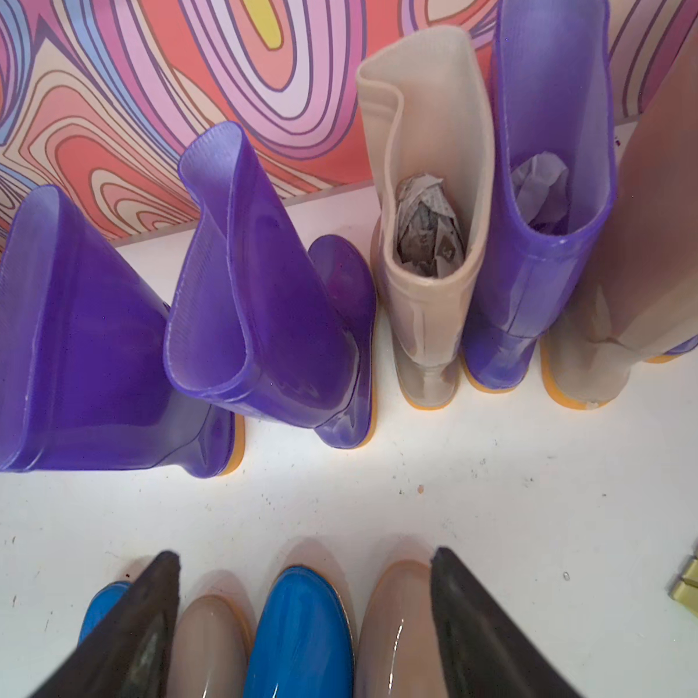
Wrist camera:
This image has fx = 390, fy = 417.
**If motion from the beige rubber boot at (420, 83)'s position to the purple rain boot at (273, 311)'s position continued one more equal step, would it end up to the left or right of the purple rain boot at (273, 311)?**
Left.

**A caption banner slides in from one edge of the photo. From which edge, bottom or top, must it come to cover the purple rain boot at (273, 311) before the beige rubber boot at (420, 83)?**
Bottom.

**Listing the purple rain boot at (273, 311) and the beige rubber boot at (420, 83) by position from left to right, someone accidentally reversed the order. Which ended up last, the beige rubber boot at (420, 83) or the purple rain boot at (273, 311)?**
The purple rain boot.

